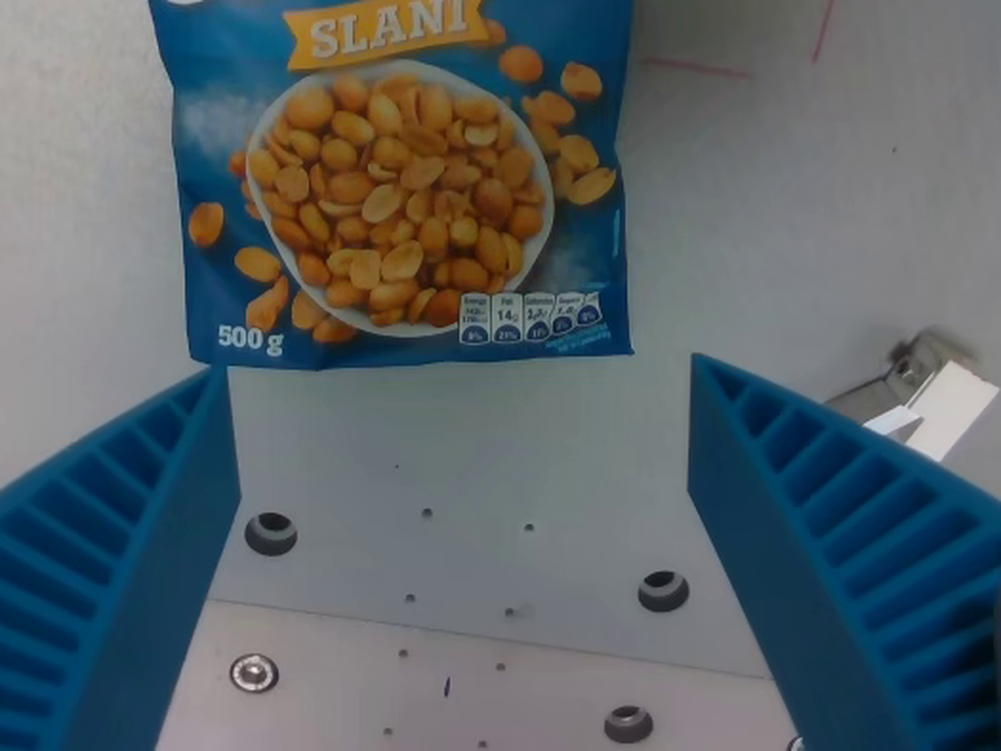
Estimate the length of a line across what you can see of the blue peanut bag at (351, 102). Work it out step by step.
Real span ≈ 12.1 cm
Opposite edges: (176, 102), (620, 102)
Span in pixels = 620 − 176 = 444 px
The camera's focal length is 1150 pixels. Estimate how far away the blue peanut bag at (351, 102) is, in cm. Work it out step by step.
Depth = focal length × real span ÷ span in pixels = 1150 × 12.1 ÷ 444 = 31.3 cm
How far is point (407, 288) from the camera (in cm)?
33.7
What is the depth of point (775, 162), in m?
0.354
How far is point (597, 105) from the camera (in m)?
0.311
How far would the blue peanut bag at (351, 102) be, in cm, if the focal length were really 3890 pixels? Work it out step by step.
Depth = focal length × real span ÷ span in pixels = 3890 × 12.1 ÷ 444 = 106.0 cm
